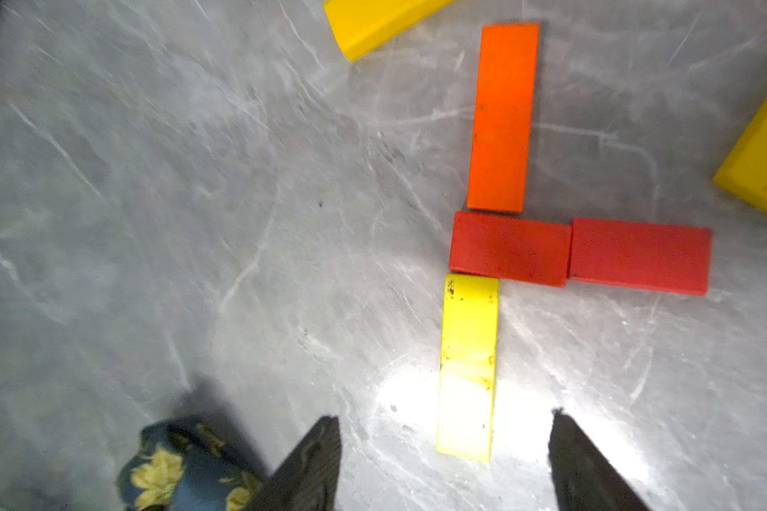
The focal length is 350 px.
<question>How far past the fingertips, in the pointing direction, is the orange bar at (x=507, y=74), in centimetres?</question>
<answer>I'd say 13.2 cm.</answer>
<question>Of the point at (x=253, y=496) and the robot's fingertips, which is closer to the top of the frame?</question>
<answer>The robot's fingertips are nearer the top of the frame than the point at (x=253, y=496).</answer>
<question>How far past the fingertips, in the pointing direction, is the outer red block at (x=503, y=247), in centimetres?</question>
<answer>I'd say 9.5 cm.</answer>
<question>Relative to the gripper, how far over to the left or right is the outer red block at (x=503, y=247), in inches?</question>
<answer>Roughly 1.4 in right for the outer red block at (x=503, y=247).</answer>
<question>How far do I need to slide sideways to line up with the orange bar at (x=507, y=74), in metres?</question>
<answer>Looks like 0.037 m right.</answer>
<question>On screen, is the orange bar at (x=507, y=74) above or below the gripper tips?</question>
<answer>The orange bar at (x=507, y=74) appears above the gripper tips in the photo.</answer>
